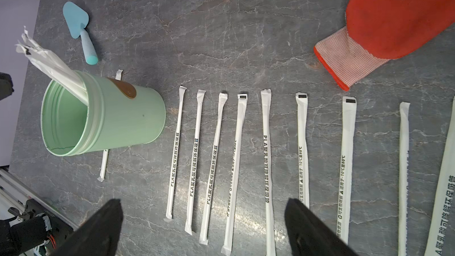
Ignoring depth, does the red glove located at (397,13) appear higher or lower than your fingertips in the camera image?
In the camera image, the red glove located at (397,13) appears higher than the fingertips.
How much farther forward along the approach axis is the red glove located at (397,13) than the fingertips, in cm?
About 18.5 cm along the axis.
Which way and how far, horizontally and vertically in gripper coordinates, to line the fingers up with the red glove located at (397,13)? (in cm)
Aligning the claw with the red glove located at (397,13) in gripper coordinates takes 23.0 cm to the right and 7.5 cm up.
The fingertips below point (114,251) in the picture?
No.
